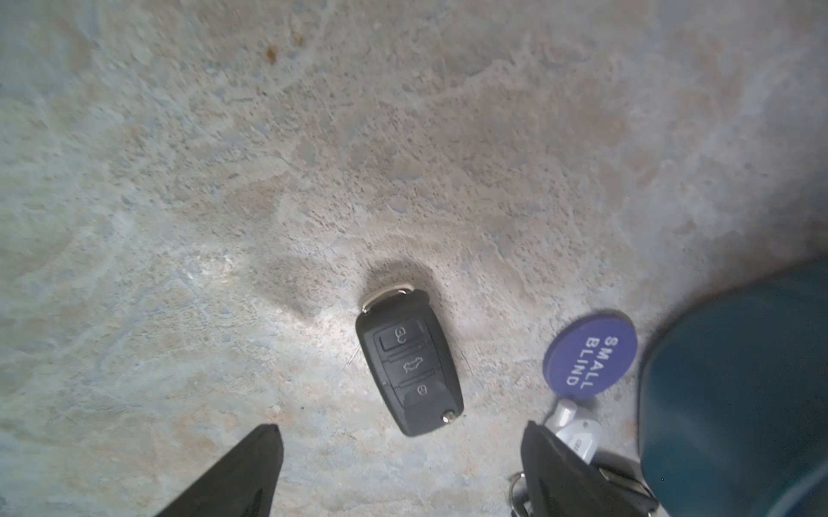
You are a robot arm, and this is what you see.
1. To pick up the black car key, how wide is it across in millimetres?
31
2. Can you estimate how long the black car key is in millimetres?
65
